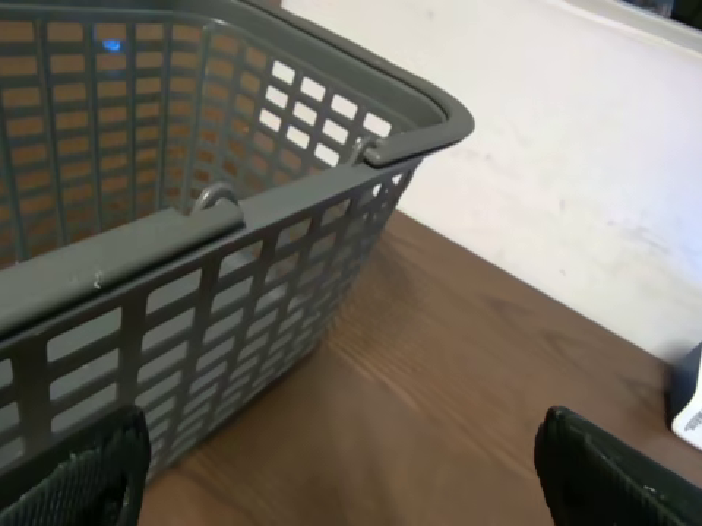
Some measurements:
Q1. From the camera, how far is point x=464, y=208? Reply in plain English.
A1. The camera is 74.1 cm from point x=464, y=208.

Q2. Now find how far point x=492, y=159 is from point x=334, y=487. Reply in plain English.
A2. Roughly 50.2 cm in a straight line.

Q3. From the camera's point of view, is point x=334, y=487 or point x=614, y=403 farther away? Reply in plain English.
A3. Point x=614, y=403 is the more distant one.

Q4. Does point x=277, y=176 sit beyond the 30 cm mark from the camera? Reply YES or NO.
A4. YES

Q5. Quick one: depth of point x=326, y=276? Reply in plain English.
A5. Looks like 32.1 cm.

Q6. From the camera, how far is point x=600, y=349? Reply in plain English.
A6. Point x=600, y=349 sits about 64.7 cm away.

